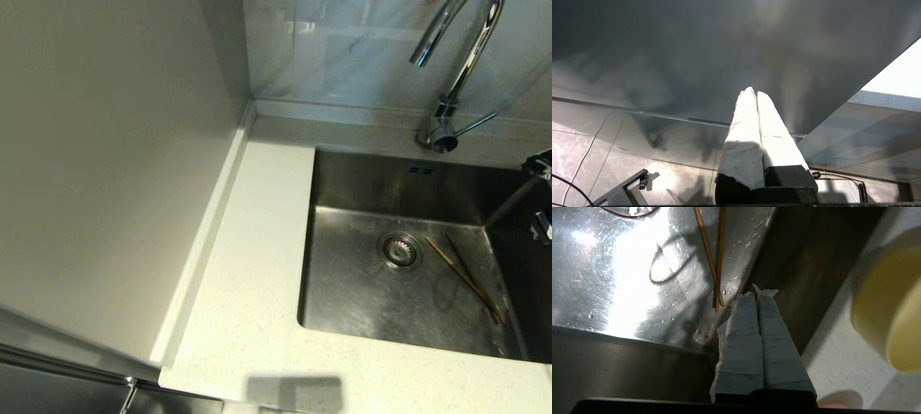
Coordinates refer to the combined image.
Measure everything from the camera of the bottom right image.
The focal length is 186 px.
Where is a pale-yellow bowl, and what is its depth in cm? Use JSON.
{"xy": [889, 307], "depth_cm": 15.0}
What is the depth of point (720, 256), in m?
0.341
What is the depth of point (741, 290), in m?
0.373
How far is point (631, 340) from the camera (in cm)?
34.1
